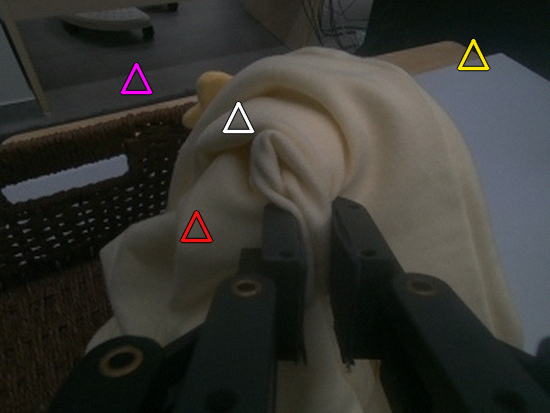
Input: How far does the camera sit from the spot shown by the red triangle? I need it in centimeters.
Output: 10.3 centimetres.
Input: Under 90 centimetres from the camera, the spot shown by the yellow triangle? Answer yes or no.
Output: Yes.
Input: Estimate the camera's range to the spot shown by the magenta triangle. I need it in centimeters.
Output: 157.0 centimetres.
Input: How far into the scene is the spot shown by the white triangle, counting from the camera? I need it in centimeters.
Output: 10.1 centimetres.
